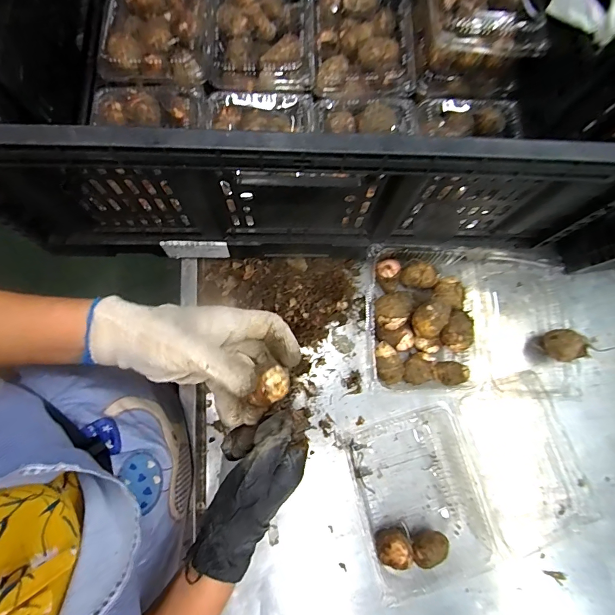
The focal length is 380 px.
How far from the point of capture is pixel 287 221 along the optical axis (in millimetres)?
420

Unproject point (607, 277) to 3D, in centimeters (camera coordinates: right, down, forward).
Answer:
(39.3, -3.9, 50.3)

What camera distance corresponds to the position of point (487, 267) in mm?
504

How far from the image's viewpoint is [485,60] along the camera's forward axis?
1.458 ft

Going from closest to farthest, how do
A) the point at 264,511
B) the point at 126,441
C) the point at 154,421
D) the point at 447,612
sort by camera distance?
the point at 264,511, the point at 126,441, the point at 154,421, the point at 447,612

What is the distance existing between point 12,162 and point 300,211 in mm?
239

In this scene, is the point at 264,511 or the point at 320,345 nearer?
the point at 264,511

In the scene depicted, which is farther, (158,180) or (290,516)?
(290,516)

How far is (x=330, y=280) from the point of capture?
0.483 metres

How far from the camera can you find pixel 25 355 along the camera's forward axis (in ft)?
0.976

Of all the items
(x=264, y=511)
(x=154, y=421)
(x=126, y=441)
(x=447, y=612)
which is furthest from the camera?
(x=447, y=612)

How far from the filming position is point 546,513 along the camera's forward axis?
445mm

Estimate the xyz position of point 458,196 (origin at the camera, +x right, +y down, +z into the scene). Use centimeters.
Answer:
(14.5, -10.6, 36.8)

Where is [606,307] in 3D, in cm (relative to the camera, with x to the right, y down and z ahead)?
(38.3, 0.0, 49.2)

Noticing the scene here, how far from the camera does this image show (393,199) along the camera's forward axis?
37.1cm

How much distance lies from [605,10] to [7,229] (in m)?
1.969

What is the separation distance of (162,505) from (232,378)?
0.510 ft

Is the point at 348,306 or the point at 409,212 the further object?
the point at 348,306

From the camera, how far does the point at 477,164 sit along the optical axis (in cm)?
28.9

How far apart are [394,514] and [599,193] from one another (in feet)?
1.284

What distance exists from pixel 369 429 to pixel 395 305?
15.5cm

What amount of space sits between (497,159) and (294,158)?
15.0 centimetres

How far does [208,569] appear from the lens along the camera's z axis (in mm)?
291
